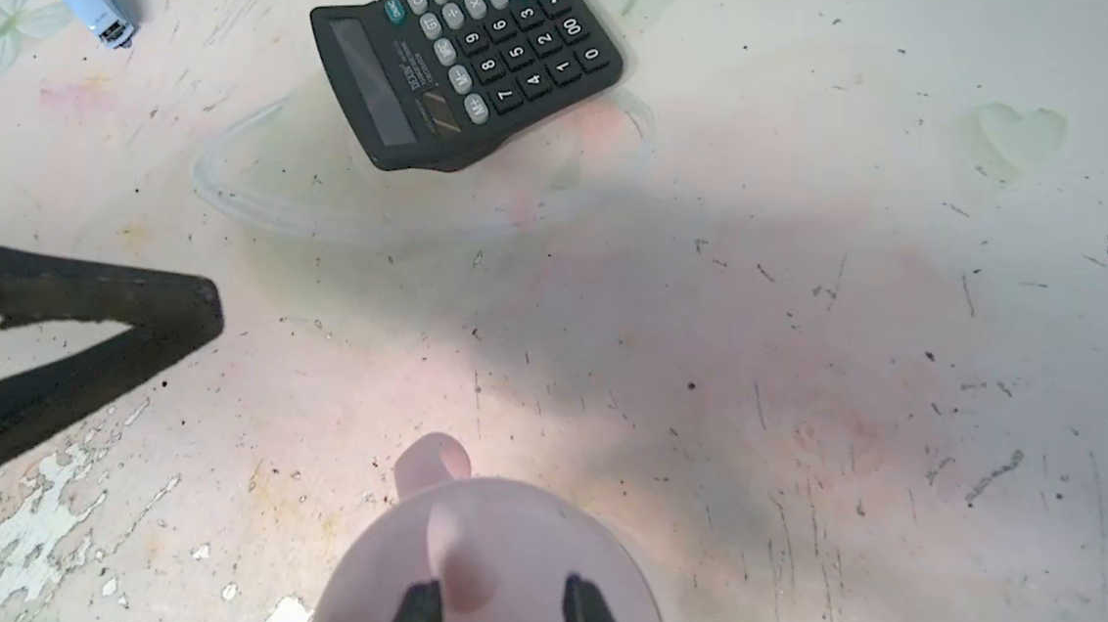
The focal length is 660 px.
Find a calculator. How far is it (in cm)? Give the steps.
Location: (468, 56)
Edge pixels: (340, 104), (597, 18)
Span in the image = sqrt((597 - 340)^2 + (104 - 18)^2) = 271 px
Actual span: about 14.7 cm
Depth = focal length * actual span / span in the image = 660 * 14.7 / 271 = 35.8 cm
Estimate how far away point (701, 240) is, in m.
0.315
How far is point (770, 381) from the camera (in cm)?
28.1
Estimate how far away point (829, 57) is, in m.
0.342
